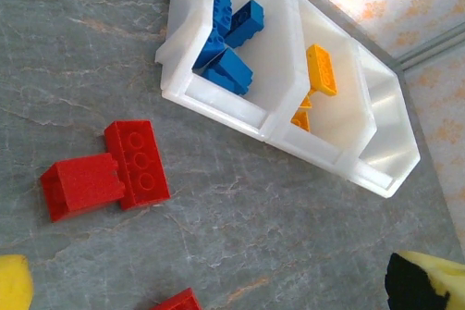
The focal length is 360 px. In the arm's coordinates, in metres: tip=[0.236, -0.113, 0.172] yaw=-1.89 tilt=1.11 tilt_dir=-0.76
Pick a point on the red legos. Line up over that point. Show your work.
Red legos: at (104, 173)
Where the gripper would land: (23, 306)
Gap right in the picture ≈ 0.025 m
Gap up in the picture ≈ 0.078 m
Picture right, in the arm's axes = (cos(yaw), sin(yaw)) = (cos(-1.89), sin(-1.89)) = (-0.314, -0.949)
Picture up, in the arm's axes = (-sin(yaw), cos(yaw)) = (0.949, -0.314)
Move = gap right * picture right + gap up * picture up = 0.025 * (-0.314, -0.949) + 0.078 * (0.949, -0.314) = (0.066, -0.048) m
New position = tip + move = (0.236, -0.113) + (0.066, -0.048) = (0.302, -0.161) m
Length of the move = sqrt(0.066^2 + (-0.048)^2) = 0.082 m
Lined up already (within 0.02 m)? 0.082 >= 0.02, so no
